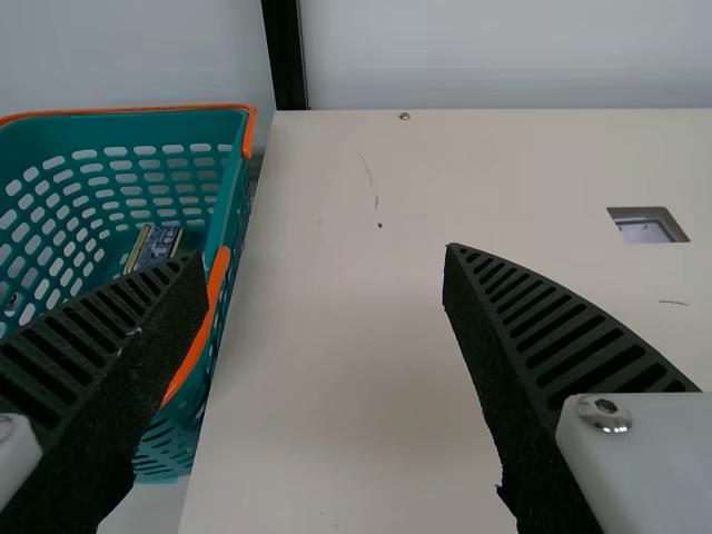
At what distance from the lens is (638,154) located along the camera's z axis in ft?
1.629

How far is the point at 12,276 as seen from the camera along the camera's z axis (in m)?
0.436

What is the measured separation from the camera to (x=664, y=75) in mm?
583

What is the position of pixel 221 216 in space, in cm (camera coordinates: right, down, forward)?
(-10.2, -3.3, 32.8)

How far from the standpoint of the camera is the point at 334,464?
0.278m

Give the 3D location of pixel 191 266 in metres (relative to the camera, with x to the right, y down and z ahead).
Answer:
(-0.047, 0.002, 0.124)

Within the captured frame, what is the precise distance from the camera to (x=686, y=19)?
1.758 ft

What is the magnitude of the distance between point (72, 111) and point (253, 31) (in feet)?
0.738

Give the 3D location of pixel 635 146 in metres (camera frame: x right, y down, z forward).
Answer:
(0.329, -0.134, 0.506)

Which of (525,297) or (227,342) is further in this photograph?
(227,342)

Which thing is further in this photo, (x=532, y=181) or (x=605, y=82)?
(x=605, y=82)

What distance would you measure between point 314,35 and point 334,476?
0.490m

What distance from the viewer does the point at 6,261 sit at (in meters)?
0.421

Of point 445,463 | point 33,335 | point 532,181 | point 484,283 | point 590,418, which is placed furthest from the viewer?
point 532,181

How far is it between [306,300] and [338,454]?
0.127 meters

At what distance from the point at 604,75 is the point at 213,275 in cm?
58.4

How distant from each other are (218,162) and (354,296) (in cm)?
25.7

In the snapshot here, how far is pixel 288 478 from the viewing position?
27.2cm

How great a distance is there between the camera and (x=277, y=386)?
31.3 cm

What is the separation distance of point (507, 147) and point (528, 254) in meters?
0.168

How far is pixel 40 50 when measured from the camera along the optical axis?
54.0 cm

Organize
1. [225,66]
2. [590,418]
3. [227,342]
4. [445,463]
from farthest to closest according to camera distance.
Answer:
[225,66], [227,342], [445,463], [590,418]
